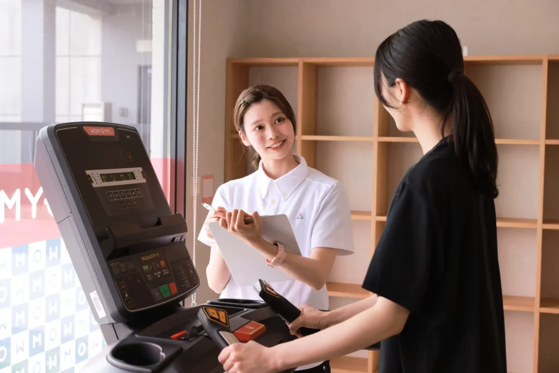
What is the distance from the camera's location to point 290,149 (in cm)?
183

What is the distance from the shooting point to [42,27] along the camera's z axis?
6.33ft

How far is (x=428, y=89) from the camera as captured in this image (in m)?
1.07

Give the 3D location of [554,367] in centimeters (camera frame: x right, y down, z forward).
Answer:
(152, 100, 326)

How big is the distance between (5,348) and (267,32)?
2405mm

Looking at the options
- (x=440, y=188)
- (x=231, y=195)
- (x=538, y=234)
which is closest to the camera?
(x=440, y=188)

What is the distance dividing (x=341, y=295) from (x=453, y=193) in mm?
2227

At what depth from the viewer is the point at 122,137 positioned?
4.09 ft

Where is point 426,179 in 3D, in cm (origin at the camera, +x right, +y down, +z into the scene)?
(26, -1, 104)

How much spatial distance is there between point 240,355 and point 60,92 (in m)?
1.36

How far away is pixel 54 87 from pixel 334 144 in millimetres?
1855

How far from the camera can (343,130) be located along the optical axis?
350cm

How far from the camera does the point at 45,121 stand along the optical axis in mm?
1958

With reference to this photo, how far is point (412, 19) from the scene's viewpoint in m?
3.34

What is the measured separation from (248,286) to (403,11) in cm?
222

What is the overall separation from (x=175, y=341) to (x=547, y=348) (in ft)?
9.25

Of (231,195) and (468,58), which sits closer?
(231,195)

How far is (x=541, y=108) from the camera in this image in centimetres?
295

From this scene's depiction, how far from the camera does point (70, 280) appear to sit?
6.91ft

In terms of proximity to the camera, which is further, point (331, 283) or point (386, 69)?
point (331, 283)

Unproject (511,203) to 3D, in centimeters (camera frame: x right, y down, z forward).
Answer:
(128, 10, 326)

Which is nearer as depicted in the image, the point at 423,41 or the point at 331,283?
the point at 423,41

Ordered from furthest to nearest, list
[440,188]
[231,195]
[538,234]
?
1. [538,234]
2. [231,195]
3. [440,188]
